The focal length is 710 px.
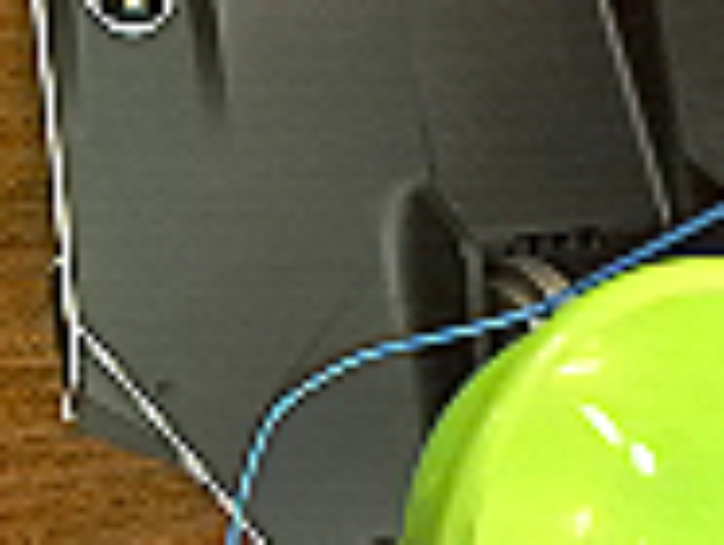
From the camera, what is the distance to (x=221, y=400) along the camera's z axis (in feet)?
1.31

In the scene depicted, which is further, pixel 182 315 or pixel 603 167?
pixel 603 167

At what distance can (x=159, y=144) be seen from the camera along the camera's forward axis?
0.41m

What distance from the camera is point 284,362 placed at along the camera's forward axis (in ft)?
1.36

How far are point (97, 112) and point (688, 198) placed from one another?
0.41m

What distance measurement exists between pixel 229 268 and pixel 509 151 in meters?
0.22

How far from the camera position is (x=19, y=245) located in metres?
0.65

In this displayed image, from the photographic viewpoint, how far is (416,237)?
0.44 metres

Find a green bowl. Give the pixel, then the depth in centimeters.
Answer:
[688, 463], 15.3 centimeters

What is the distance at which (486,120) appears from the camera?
0.51 m

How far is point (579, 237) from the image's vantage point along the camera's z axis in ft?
1.69

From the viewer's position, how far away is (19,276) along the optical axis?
649 mm

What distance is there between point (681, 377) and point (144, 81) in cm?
35.0

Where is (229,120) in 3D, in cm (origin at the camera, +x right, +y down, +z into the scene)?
(-8.0, -9.2, 42.1)

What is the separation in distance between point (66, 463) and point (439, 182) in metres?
0.46

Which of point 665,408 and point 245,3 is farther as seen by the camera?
point 245,3

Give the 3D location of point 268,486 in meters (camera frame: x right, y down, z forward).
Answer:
(-0.053, 0.120, 0.395)
